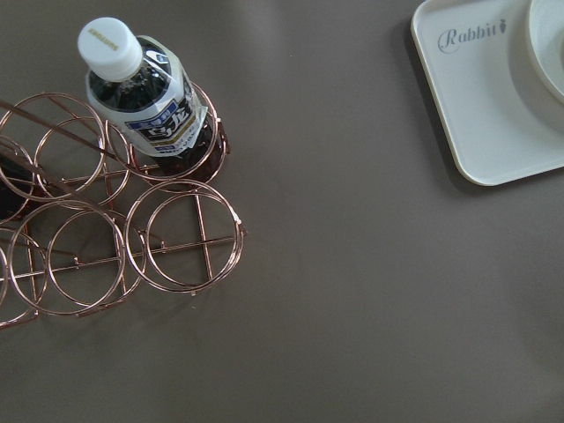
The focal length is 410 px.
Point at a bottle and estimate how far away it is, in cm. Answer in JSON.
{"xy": [139, 87], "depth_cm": 25.0}
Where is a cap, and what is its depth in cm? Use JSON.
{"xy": [110, 48], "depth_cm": 22.5}
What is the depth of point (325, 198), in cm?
43.6
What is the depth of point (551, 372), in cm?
42.4
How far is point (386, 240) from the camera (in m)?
0.433
